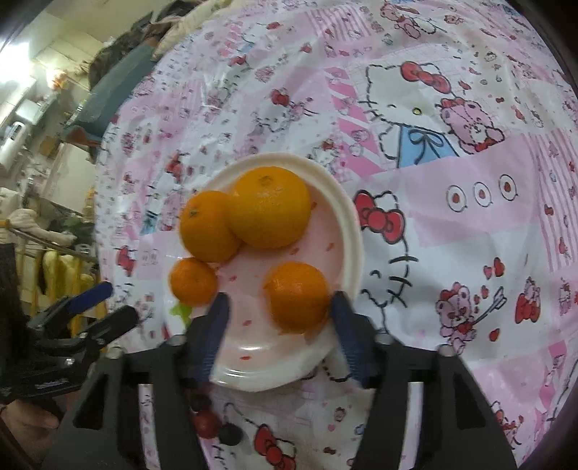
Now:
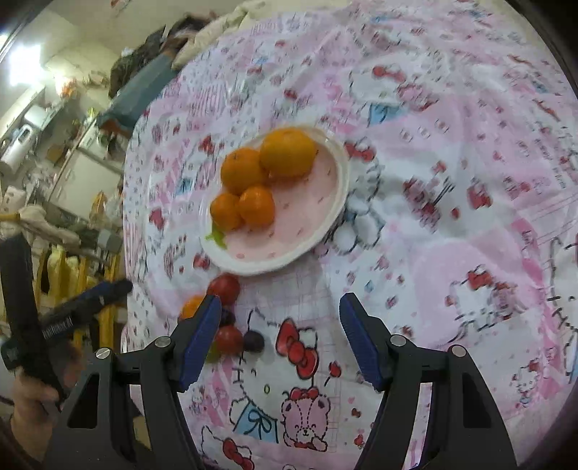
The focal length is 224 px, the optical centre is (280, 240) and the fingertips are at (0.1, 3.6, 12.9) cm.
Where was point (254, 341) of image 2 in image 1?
[230, 435]
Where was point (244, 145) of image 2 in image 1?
[215, 178]
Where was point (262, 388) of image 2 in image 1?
out of view
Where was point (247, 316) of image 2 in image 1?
[223, 406]
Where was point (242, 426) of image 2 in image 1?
out of view
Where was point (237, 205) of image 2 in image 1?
[202, 281]
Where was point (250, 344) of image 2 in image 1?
[226, 439]
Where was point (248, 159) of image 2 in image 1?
[211, 216]
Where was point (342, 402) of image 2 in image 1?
out of view
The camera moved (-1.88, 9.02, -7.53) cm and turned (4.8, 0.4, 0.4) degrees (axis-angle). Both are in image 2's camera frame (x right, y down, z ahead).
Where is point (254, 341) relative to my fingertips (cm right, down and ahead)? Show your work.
Same point in image 1: (230, 435)
Lens distortion: too large to triangulate
Depth: about 19.7 cm
Right of the camera: about -2.5 cm
Down from the camera: about 9.6 cm
From the fingertips = (right, down, depth) - fingertips = (-2.5, 9.6, 19.7) - (0.1, 3.6, 12.9) = (-2.6, 6.0, 6.8) cm
Would the fingertips close on that exact spot? no
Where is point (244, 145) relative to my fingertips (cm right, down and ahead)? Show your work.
Same point in image 1: (215, 178)
Lens distortion: too large to triangulate
Depth: about 29.3 cm
Right of the camera: about -5.1 cm
Down from the camera: about -13.4 cm
From the fingertips = (right, down, depth) - fingertips = (-5.1, -13.4, 29.3) - (0.1, 3.6, 12.9) = (-5.2, -17.0, 16.4) cm
Would the fingertips close on that exact spot? no
